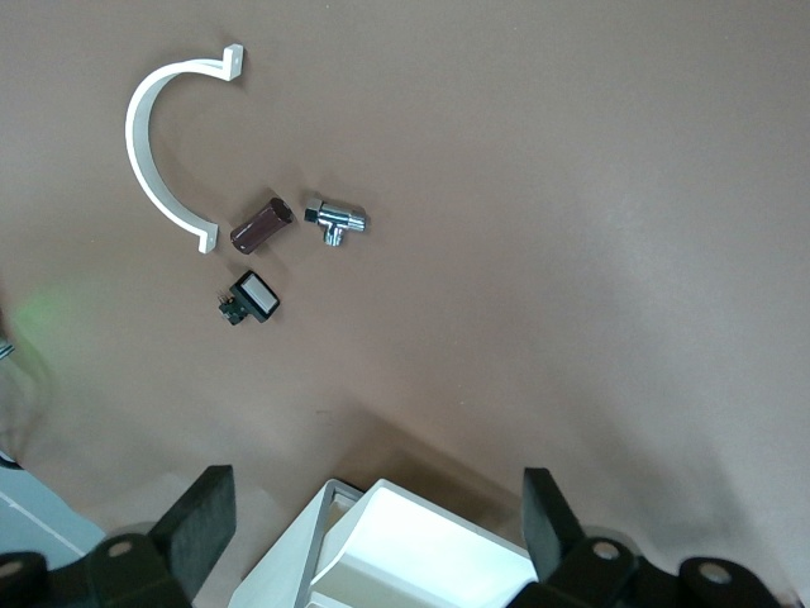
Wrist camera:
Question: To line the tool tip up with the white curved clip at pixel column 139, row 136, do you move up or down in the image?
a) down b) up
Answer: b) up

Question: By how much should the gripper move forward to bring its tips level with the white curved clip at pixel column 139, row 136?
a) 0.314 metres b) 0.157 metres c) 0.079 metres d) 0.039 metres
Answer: a) 0.314 metres

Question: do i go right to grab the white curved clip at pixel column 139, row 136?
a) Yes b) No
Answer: b) No

